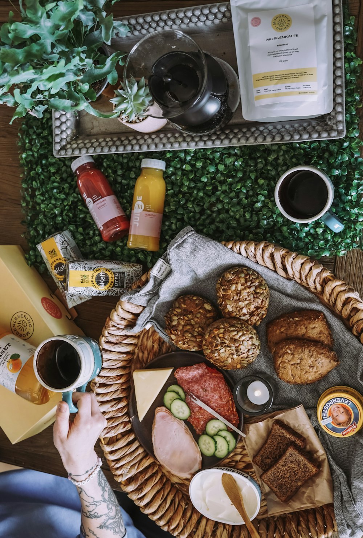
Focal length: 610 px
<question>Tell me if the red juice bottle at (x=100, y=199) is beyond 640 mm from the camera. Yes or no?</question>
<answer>Yes</answer>
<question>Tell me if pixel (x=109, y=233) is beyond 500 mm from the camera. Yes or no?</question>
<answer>Yes</answer>
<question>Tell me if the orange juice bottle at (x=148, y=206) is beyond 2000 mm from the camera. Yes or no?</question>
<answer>No</answer>
